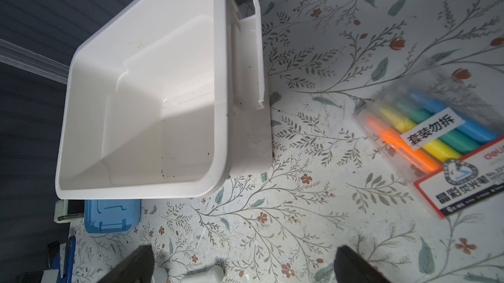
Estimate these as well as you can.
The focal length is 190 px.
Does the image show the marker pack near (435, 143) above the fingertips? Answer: Yes.
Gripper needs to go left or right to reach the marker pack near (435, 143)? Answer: Pretty sure it's right.
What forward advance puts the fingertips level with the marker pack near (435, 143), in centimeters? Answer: That'd be 11.6 cm.
